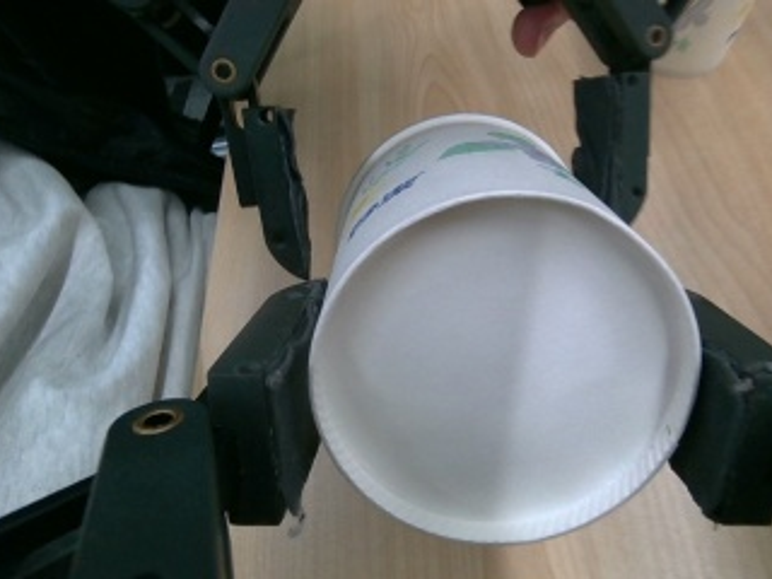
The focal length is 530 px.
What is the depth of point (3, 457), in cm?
17.5
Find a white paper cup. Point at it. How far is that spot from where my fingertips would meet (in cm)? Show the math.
Where the fingertips would meet: at (479, 329), depth ≈ 11.2 cm
White paper cup: at (505, 346), depth ≈ 7.4 cm
Ahead = object depth - fingertip depth = 7.4 - 11.2 = -3.8 cm
Right of the fingertips ≈ 0.1 cm
Down from the fingertips ≈ 0.0 cm
Straight-line distance = √(ahead² + right² + down²) = √((-3.8)² + 0.1² + 0.0²) = 3.8 cm
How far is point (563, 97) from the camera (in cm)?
29.3
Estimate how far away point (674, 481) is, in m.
0.185
